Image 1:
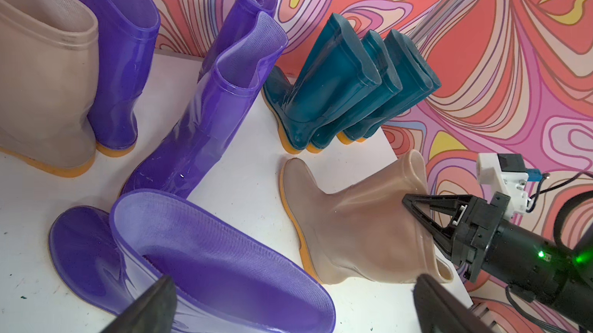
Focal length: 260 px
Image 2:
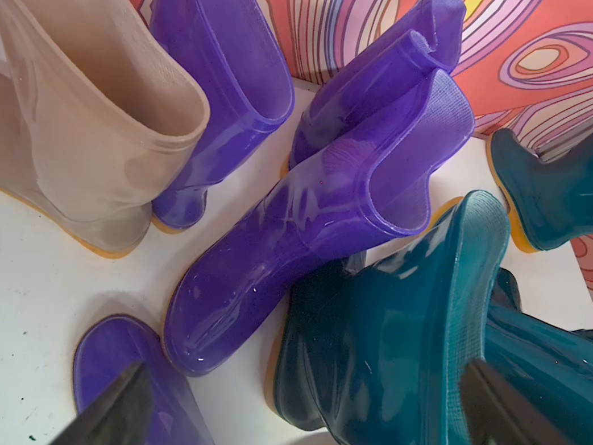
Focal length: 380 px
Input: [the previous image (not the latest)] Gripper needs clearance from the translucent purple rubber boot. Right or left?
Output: right
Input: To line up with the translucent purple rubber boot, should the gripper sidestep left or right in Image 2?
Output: right
